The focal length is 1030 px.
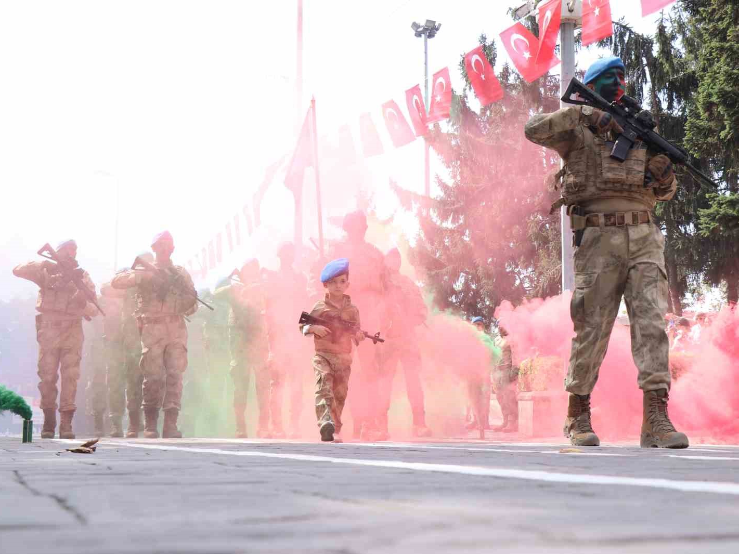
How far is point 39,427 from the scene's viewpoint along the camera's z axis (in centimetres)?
4079

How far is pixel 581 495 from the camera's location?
2.13m

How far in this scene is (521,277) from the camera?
2688cm

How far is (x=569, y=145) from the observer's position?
19.4ft

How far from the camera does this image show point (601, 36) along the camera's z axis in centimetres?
1127

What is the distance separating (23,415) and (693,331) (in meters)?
7.71

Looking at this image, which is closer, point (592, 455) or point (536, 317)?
point (592, 455)

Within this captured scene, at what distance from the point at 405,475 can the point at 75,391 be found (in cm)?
1024

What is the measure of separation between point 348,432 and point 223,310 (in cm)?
613

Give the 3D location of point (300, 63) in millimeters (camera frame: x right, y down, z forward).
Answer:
(-1352, -4206, 20257)

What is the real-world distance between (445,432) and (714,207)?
227 inches

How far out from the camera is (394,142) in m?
15.6

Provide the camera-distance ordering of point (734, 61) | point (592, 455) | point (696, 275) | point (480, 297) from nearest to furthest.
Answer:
1. point (592, 455)
2. point (734, 61)
3. point (696, 275)
4. point (480, 297)

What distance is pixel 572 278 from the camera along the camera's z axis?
1327cm

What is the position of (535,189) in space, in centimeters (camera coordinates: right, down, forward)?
(427, -224, 2639)

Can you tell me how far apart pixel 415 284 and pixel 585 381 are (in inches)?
259

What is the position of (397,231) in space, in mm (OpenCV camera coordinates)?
(472, -779, 17573)

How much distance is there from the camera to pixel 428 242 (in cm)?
2874

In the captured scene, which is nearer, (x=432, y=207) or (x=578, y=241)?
(x=578, y=241)

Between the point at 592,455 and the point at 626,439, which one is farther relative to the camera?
the point at 626,439

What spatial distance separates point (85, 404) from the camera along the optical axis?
19834 mm

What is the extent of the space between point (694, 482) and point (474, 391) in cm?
1149

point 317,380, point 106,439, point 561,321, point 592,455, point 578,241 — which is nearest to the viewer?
point 592,455
